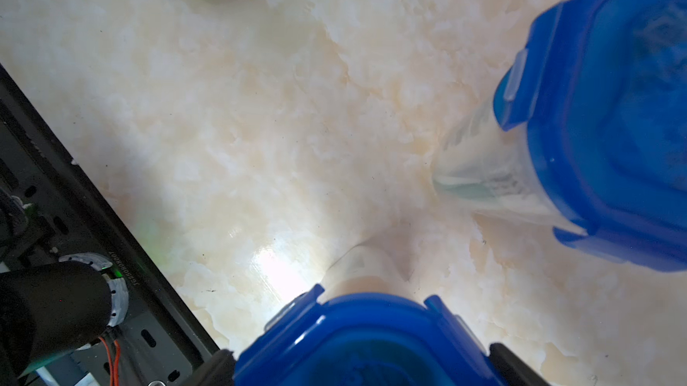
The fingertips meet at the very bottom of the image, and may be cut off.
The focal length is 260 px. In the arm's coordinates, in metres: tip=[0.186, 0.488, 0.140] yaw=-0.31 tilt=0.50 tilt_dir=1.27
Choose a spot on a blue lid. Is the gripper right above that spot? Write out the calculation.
Blue lid: pixel (624, 91)
Going straight down, the gripper lands at: (363, 283)
Offset right in the image ≈ 0.074 m
Offset up in the image ≈ 0.084 m
Image right, in the arm's axes = (cos(yaw), sin(yaw)) = (cos(-0.31), sin(-0.31)) = (0.952, -0.305)
Image up, in the arm's axes = (-sin(yaw), cos(yaw)) = (0.305, 0.952)
Move = offset right * image right + offset up * image up = 0.074 * (0.952, -0.305) + 0.084 * (0.305, 0.952) = (0.096, 0.057) m
Goal = tip + move = (0.186, 0.488) + (0.096, 0.057) = (0.282, 0.545) m
Distance to move = sqrt(0.096^2 + 0.057^2) = 0.112 m
Lined up (within 0.02 m)? 0.112 >= 0.02, so no
